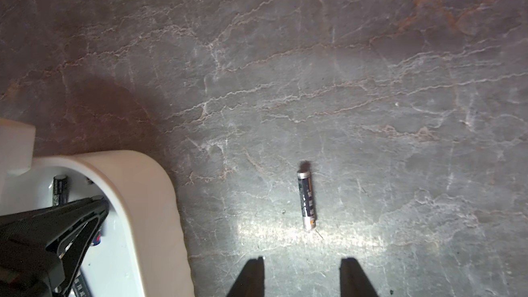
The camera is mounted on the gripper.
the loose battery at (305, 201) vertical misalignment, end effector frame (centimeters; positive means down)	5
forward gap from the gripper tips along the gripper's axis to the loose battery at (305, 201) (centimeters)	9
